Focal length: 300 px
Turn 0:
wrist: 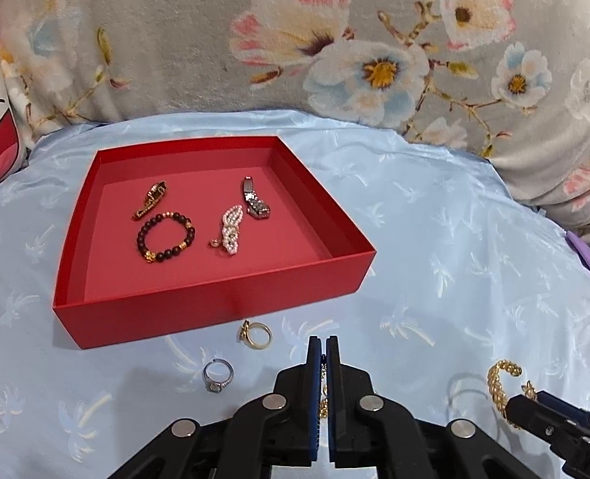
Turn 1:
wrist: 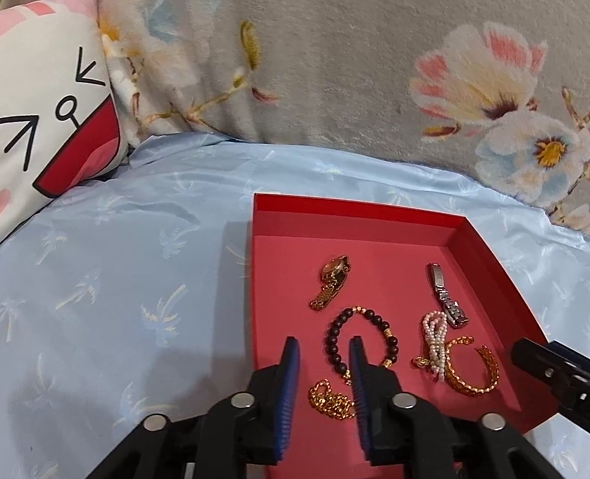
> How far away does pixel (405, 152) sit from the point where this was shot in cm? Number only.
41.5
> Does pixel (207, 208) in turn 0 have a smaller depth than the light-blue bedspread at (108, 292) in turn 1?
no
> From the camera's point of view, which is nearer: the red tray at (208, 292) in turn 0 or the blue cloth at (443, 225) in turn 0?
red tray
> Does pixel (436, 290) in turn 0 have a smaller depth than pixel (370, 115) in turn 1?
yes
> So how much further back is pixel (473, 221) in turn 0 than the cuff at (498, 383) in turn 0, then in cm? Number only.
26.6
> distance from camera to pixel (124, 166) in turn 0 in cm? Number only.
31.8
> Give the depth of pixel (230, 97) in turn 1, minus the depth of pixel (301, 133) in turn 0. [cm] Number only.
-6.0
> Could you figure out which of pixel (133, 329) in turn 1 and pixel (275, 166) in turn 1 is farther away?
pixel (275, 166) in turn 1
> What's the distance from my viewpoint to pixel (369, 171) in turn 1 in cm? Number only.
39.7
